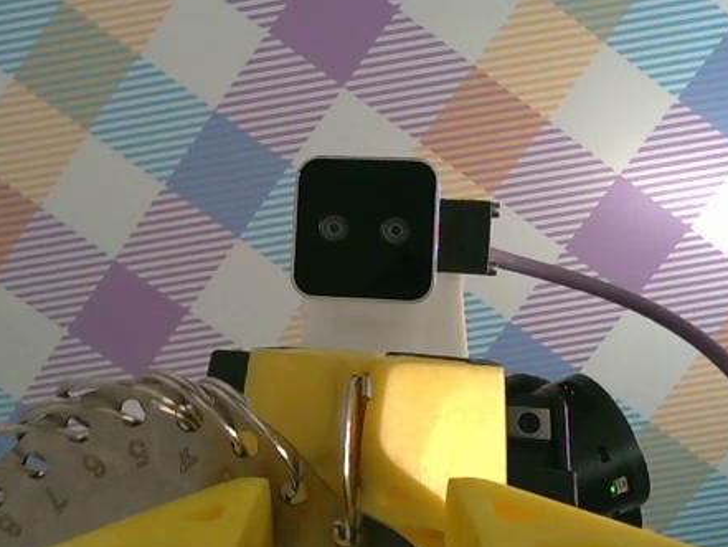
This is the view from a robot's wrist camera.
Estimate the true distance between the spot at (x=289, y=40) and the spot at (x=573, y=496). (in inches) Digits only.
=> 21.0
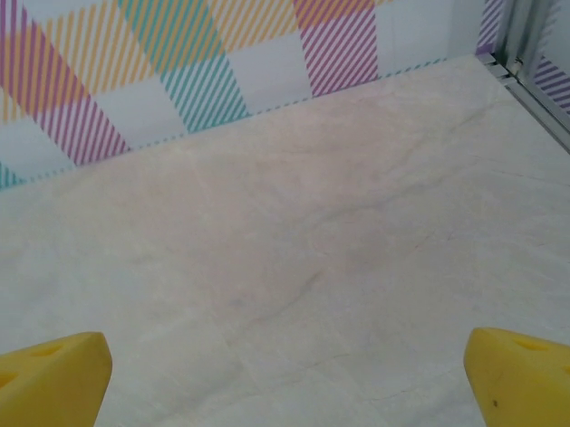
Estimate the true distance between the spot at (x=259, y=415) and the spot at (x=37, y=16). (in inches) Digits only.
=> 17.0
